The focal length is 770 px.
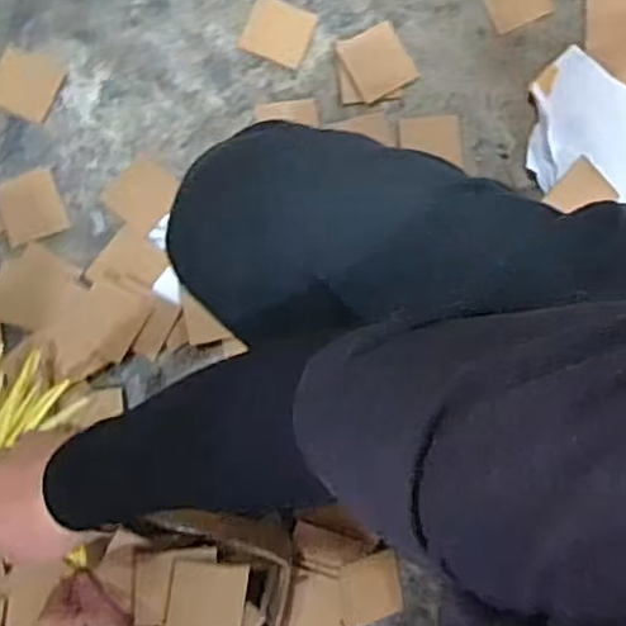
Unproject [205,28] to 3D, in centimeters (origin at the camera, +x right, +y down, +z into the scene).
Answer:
(-11.4, -30.3, 80.7)

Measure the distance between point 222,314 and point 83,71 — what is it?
467 millimetres

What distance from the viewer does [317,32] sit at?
32.12 inches

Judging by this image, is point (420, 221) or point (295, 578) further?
point (295, 578)

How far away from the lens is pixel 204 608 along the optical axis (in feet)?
2.257

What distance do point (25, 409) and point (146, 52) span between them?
389 mm

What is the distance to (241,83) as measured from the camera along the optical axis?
2.678ft

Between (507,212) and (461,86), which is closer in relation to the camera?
(507,212)

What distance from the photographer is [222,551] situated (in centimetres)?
69.7

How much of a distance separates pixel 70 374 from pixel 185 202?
38.4 centimetres

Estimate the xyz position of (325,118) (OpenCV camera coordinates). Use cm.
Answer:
(1.3, -20.6, 80.8)

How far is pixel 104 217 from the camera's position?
812 mm

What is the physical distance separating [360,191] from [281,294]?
2.85 inches

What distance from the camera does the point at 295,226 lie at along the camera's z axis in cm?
41.3

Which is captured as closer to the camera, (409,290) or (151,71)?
(409,290)

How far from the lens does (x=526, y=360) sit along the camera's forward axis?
8.89 inches

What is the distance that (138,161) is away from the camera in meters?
0.817

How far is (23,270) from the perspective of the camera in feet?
2.643

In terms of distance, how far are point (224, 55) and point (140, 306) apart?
0.921ft

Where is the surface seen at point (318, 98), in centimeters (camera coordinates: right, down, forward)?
(0.6, -23.3, 82.7)

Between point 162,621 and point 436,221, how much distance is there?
0.456 m
